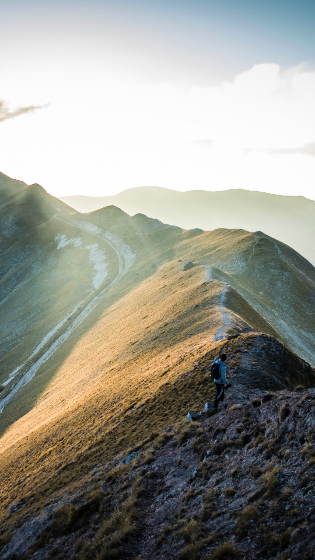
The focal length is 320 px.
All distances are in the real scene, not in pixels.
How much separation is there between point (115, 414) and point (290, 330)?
3728 cm

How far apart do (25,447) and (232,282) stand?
4003 centimetres

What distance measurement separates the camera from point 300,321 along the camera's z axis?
55.3m

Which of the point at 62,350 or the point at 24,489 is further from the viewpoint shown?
the point at 62,350

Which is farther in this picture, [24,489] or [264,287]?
[264,287]

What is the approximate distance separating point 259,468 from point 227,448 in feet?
6.67

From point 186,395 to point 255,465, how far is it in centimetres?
821

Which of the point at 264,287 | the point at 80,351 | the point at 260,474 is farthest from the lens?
the point at 264,287

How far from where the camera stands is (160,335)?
35562 mm

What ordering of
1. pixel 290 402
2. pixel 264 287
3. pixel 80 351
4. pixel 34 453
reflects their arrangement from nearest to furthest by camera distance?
pixel 290 402 → pixel 34 453 → pixel 80 351 → pixel 264 287

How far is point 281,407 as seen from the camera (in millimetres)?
12781

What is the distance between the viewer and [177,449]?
14641 millimetres

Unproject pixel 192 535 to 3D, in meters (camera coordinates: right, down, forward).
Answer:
(1.05, 7.72, 9.76)

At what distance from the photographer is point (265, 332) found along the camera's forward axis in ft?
119

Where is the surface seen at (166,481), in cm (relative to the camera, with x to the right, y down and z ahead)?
(35, 819, 1316)

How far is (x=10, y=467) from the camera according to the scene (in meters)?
25.2

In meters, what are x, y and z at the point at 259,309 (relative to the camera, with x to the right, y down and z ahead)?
(16.32, 4.67, 51.88)

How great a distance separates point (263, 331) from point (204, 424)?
2296 centimetres

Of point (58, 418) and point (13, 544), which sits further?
point (58, 418)

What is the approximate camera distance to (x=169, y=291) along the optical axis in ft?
171

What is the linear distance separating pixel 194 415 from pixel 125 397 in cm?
919

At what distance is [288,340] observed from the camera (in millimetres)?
46281

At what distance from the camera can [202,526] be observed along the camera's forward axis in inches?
393
